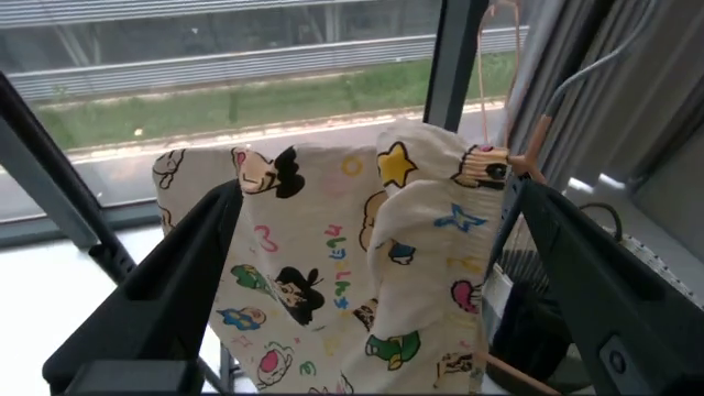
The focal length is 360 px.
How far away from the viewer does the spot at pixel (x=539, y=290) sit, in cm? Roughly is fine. 77 centimeters.
